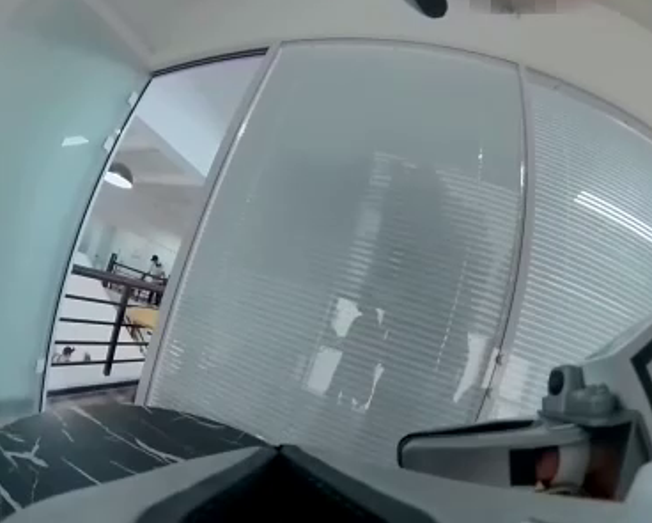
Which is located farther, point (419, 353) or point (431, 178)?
point (431, 178)

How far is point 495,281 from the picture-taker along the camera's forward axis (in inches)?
30.63

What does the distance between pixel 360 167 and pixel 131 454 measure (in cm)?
106.4

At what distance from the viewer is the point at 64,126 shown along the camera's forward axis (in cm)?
99.2

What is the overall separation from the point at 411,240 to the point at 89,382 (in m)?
2.590

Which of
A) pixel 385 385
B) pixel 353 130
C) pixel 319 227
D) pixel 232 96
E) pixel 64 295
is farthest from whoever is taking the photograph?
pixel 232 96

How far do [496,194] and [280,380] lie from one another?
93.6 centimetres

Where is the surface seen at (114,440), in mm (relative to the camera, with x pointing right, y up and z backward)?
(-465, -381, -389)

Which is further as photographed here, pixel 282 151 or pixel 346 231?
pixel 282 151

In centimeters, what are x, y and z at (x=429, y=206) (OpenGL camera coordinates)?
(33.4, 18.2, -87.3)

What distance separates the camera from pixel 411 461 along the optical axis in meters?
0.124

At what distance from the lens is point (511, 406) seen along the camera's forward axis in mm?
655

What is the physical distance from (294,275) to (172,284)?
1.575 ft

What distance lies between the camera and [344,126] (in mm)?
1010

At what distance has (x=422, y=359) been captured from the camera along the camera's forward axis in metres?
0.742

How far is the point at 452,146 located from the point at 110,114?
1.772m

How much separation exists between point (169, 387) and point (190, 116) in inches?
71.71

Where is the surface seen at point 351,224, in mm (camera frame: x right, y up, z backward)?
(84, 122, -893)

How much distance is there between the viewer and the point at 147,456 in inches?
15.59

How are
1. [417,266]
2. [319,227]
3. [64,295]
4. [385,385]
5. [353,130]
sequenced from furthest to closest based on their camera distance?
1. [64,295]
2. [353,130]
3. [319,227]
4. [417,266]
5. [385,385]

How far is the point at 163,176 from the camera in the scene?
7.855 feet

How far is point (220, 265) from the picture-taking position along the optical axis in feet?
3.028

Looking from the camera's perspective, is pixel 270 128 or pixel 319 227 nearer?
pixel 319 227
